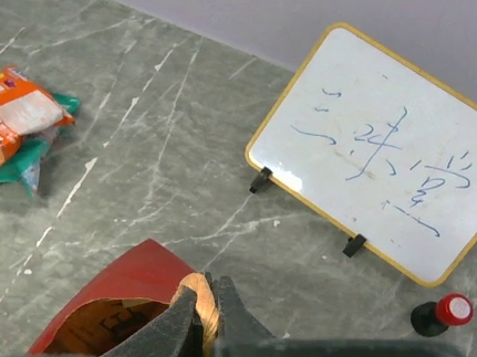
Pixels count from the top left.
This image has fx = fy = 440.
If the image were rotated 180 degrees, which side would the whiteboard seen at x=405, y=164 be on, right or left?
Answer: Left
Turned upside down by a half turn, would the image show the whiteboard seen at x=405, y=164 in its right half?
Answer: No
